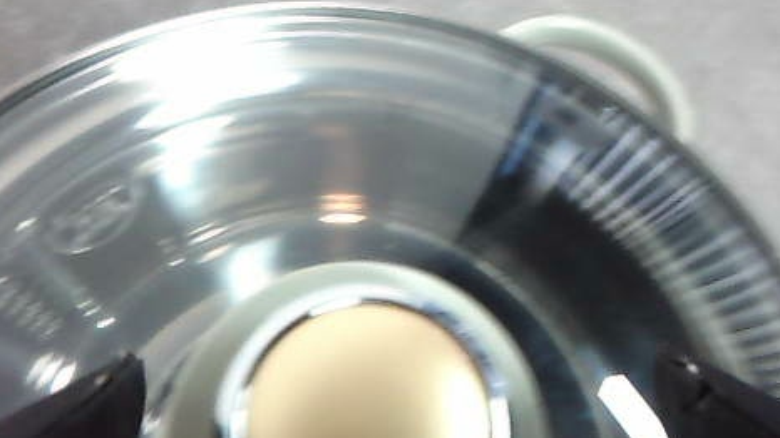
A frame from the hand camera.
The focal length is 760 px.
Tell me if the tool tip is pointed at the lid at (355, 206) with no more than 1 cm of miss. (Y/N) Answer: N
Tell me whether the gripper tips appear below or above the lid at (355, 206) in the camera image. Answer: below
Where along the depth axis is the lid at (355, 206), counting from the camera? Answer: approx. 26.0 cm
